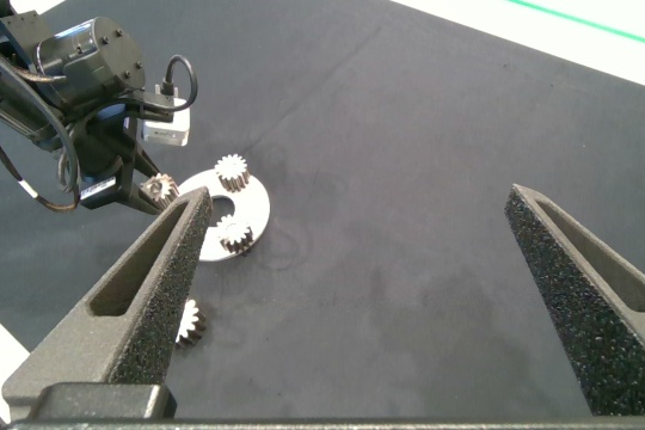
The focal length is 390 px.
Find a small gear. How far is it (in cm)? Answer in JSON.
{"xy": [231, 169], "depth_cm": 51.0}
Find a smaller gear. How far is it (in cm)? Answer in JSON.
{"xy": [194, 320], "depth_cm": 42.1}
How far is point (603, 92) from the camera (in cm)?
59.6
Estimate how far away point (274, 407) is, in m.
0.393
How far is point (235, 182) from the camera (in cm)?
51.0
